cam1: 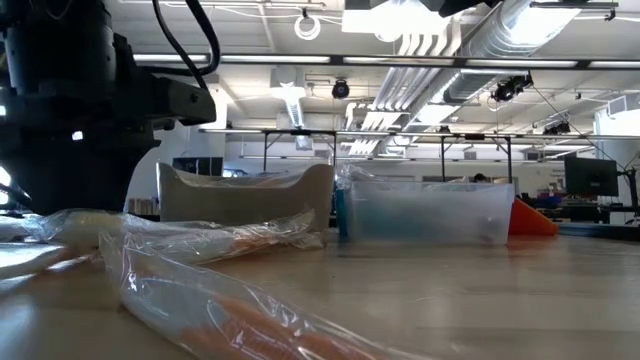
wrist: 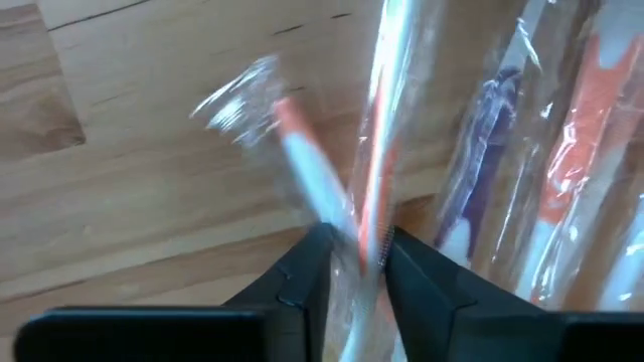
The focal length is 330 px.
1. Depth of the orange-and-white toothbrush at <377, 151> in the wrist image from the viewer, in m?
0.100 metres.
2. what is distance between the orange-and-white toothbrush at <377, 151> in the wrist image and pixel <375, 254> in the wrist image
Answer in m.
0.032 metres.
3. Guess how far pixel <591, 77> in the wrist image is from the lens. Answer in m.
0.100 metres.
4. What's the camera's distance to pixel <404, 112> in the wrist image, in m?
0.099 metres.
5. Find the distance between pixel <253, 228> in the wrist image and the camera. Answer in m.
0.111 metres.
